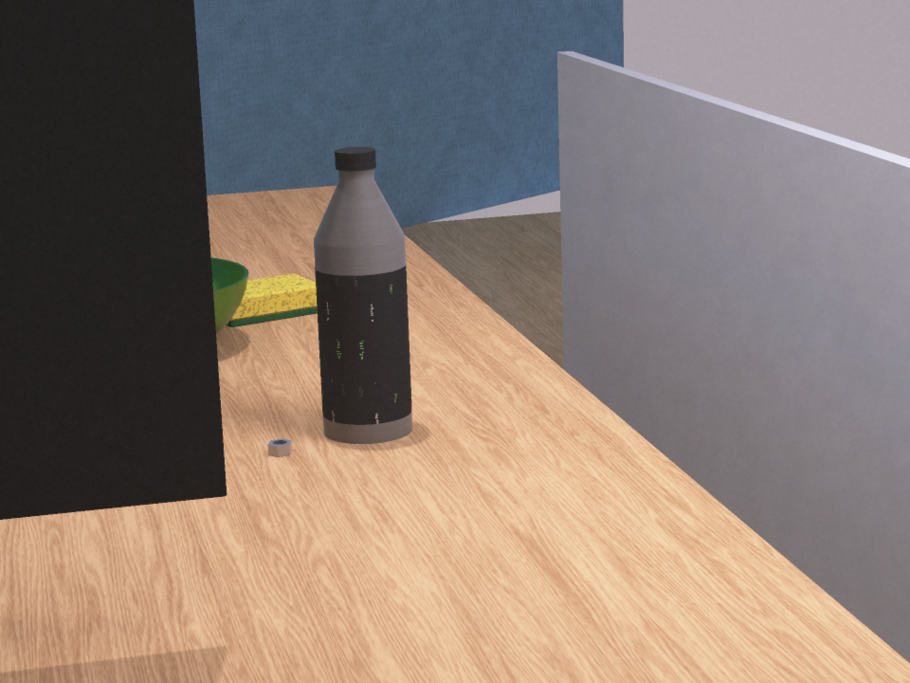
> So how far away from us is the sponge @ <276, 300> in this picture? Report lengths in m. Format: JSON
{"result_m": 1.81}
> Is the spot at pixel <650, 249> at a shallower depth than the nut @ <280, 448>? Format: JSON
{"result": false}
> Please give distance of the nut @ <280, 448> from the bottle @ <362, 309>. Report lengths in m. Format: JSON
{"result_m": 0.12}
